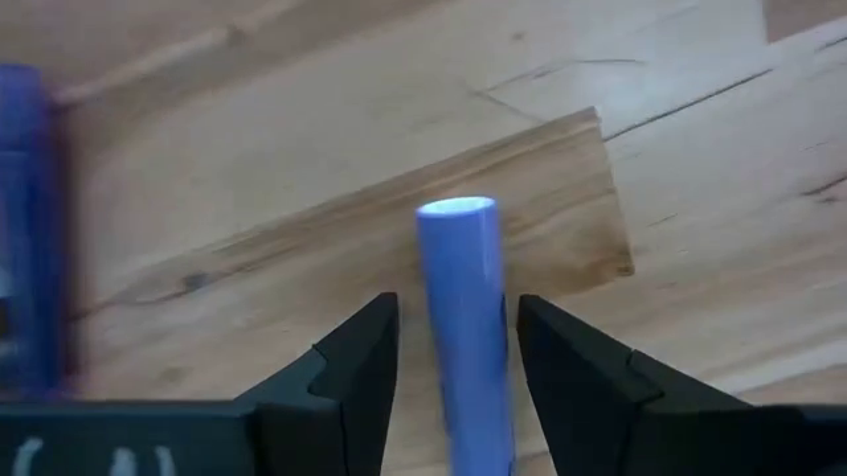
Please report the distance between the fingertips and the purple marker. Report lengths in centimeters.
roughly 1.7cm
